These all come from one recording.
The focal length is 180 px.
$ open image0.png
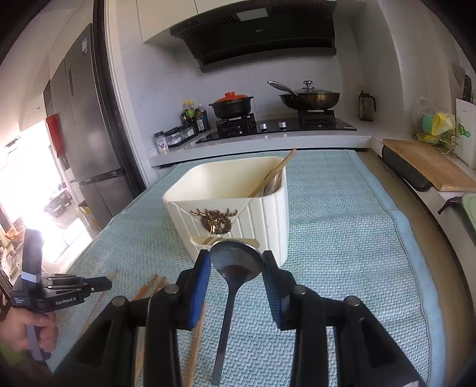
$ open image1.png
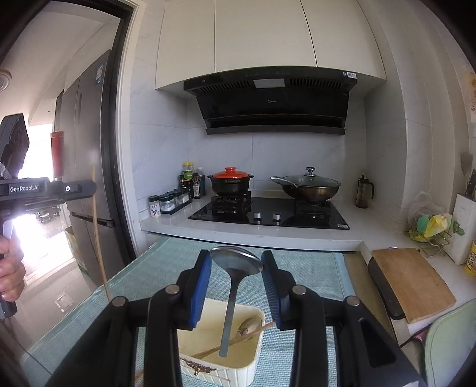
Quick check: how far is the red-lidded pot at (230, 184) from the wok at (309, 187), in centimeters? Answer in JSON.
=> {"answer_cm": 38.8}
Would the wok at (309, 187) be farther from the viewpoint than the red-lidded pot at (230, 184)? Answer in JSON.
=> {"answer": false}
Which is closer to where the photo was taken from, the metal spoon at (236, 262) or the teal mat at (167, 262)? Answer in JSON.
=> {"answer": "metal spoon"}
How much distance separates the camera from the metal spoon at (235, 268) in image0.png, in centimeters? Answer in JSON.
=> {"answer_cm": 10.3}
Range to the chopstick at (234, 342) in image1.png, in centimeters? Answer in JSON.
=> {"answer_cm": 25.1}
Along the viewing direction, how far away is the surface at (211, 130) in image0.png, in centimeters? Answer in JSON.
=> {"answer_cm": 113.3}
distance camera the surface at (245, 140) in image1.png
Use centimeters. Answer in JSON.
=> {"answer_cm": 115.5}
